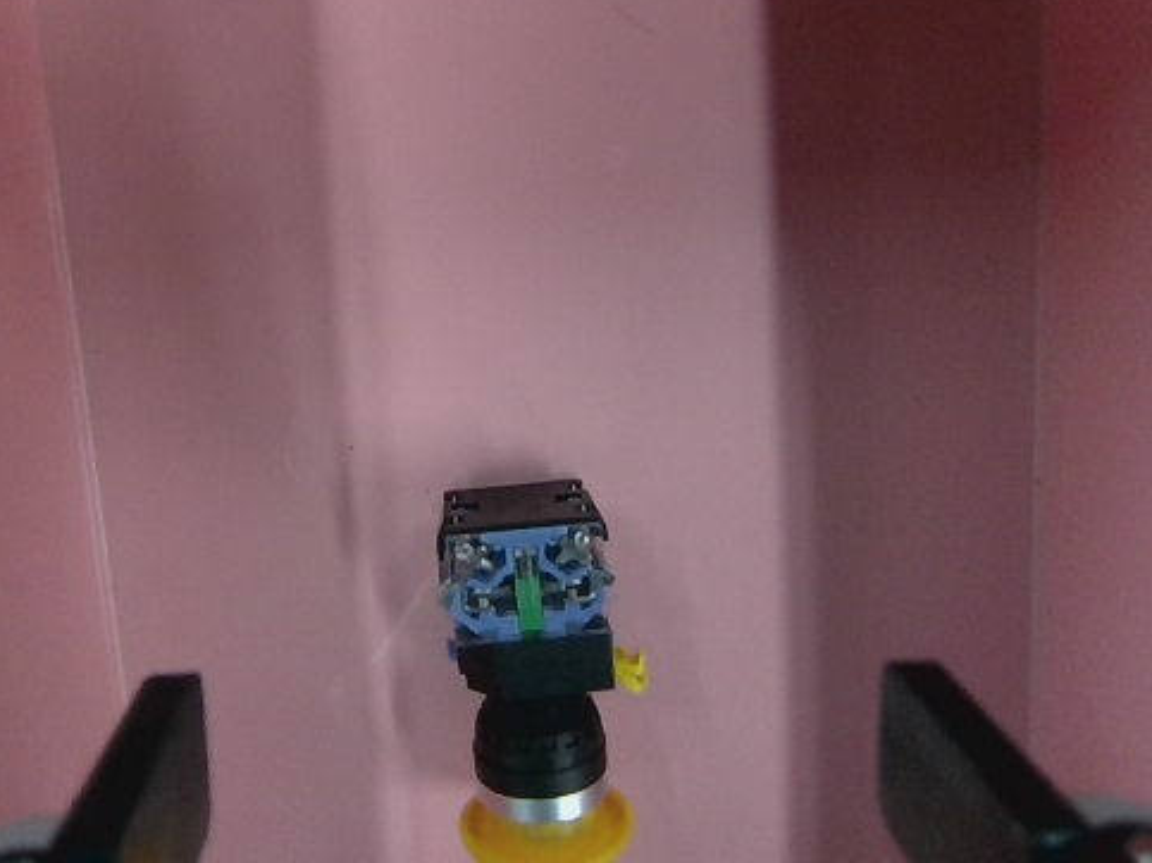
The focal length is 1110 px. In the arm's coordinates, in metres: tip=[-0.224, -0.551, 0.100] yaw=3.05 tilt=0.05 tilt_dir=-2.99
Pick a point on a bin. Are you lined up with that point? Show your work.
Bin: pixel (265, 137)
Going straight down, the gripper lands at: (498, 543)
Error right in the picture: about -0.048 m
Error up in the picture: about 0.086 m
Picture right, in the arm's axes = (cos(yaw), sin(yaw)) = (cos(3.05), sin(3.05)) = (-0.996, 0.091)
Picture up, in the arm's axes = (-sin(yaw), cos(yaw)) = (-0.091, -0.996)
Move = error right * picture right + error up * picture up = -0.048 * (-0.996, 0.091) + 0.086 * (-0.091, -0.996) = (0.040, -0.090) m
Target = tip + move = (-0.224, -0.551) + (0.040, -0.090) = (-0.184, -0.641) m
Distance to move = sqrt(0.040^2 + (-0.090)^2) = 0.098 m
Lined up (within 0.02 m)? 0.098 >= 0.02, so no
